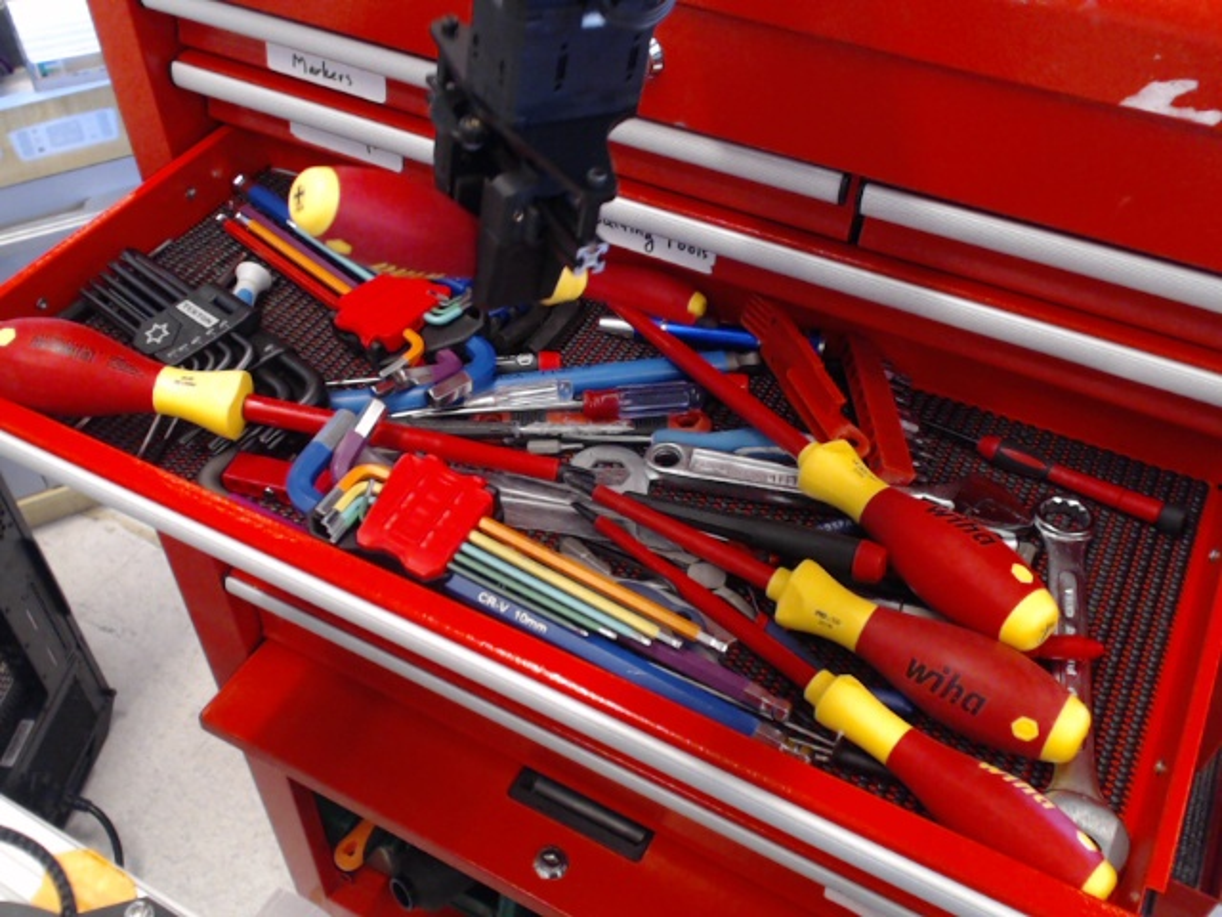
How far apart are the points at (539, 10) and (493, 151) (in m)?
0.054
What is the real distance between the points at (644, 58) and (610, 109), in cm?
1.7
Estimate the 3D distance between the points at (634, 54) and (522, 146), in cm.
4.3
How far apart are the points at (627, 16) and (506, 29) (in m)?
0.034
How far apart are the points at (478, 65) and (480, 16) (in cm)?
1.4
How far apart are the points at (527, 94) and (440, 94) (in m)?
0.062
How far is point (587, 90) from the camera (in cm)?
32.8
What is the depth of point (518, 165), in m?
0.343
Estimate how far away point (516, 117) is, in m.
0.321
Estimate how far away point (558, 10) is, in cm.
30.5
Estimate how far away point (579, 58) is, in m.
0.319
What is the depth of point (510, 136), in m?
0.322
